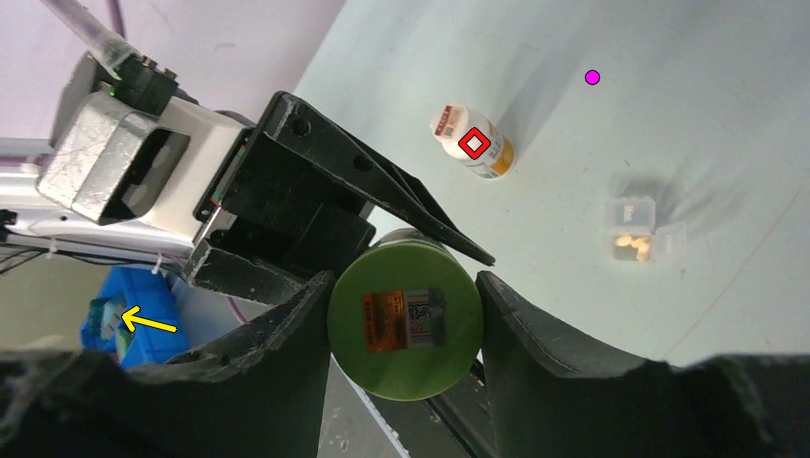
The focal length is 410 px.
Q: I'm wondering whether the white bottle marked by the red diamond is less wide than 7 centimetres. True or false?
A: true
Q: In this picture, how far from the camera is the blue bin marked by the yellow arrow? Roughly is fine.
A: about 79 centimetres
